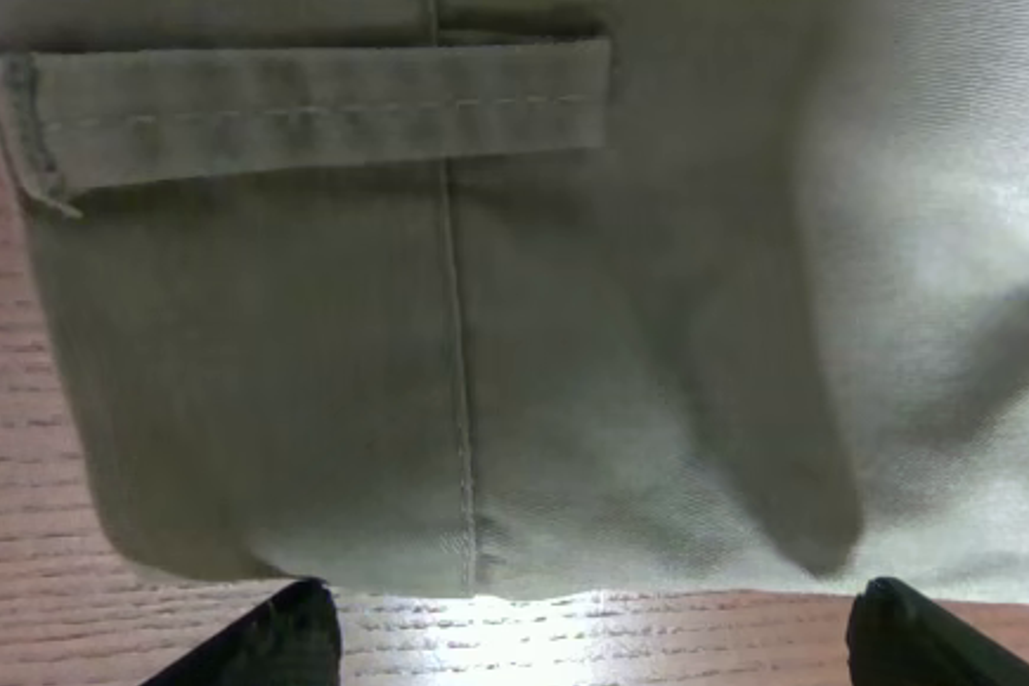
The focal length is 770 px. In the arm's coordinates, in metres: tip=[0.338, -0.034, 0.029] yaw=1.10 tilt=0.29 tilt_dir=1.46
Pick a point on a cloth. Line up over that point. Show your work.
Cloth: pixel (514, 360)
Going straight down, the gripper lands at: (536, 488)
Error right in the picture ~ -0.003 m
Error up in the picture ~ 0.022 m
Picture right, in the arm's axes = (cos(yaw), sin(yaw)) = (cos(1.10), sin(1.10)) = (0.454, 0.891)
Picture up, in the arm's axes = (-sin(yaw), cos(yaw)) = (-0.891, 0.454)
Move = error right * picture right + error up * picture up = -0.003 * (0.454, 0.891) + 0.022 * (-0.891, 0.454) = (-0.021, 0.007) m
New position = tip + move = (0.338, -0.034) + (-0.021, 0.007) = (0.317, -0.027) m
Length of the move = sqrt((-0.021)**2 + 0.007**2) = 0.022 m
Lined up before the move (within 0.02 m)? 0.022 >= 0.02, so no
